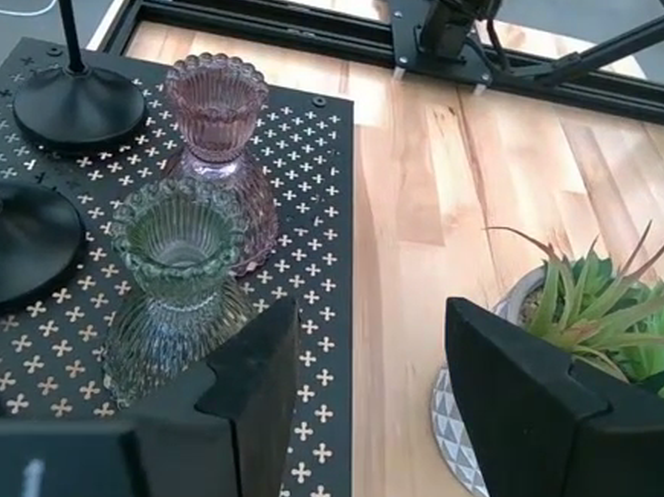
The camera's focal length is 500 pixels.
Q1. How should the jaws travel relative to themselves to get to the black candlestick at (80, 105)? (Unit: centimeters)
A1. left: 14.8, then up: 3.2, then forward: 18.1

Q2. what depth is the plant at (589, 314) at
(Unit: centimeters) Just the number.
A2. 23.8

Q3. Is the plant at (589, 314) found on the right side of the jaws from the camera's view? (Y/N)
A3. Y

